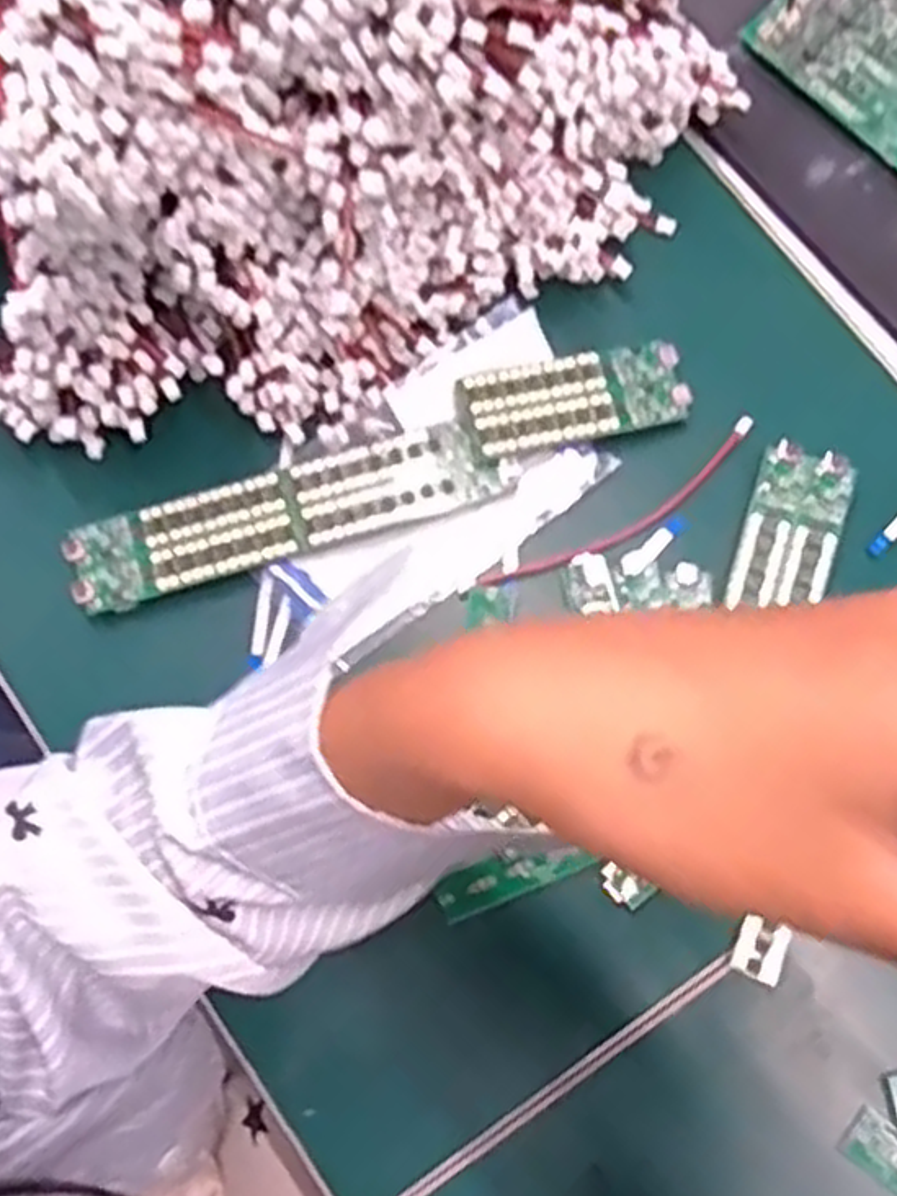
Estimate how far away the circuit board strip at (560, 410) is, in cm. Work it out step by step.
Opposite edges: (459, 426), (679, 376)
Actual size ≈ 8.6 cm
Apparent size = √((679 − 459)² + (426 − 376)²) = 226 px
Focal length ≈ 1110 px
Distance from the camera = focal length × actual size / apparent size = 1110 × 8.6 / 226 = 42.2 cm
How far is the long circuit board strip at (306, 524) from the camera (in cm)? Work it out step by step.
Opposite edges: (70, 578), (473, 455)
Actual size ≈ 15.8 cm
Apparent size = √((473 − 70)² + (578 − 455)²) = 421 px
Distance from the camera = focal length × actual size / apparent size = 1110 × 15.8 / 421 = 41.7 cm
